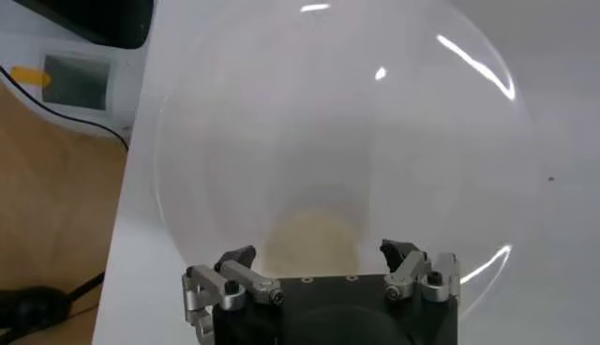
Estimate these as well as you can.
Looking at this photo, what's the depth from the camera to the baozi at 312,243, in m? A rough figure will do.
0.25 m
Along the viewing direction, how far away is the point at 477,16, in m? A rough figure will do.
0.28 m
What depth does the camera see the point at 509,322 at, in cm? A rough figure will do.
25 cm
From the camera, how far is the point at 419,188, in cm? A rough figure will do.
26 cm
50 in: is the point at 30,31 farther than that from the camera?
no
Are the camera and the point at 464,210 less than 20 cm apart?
no
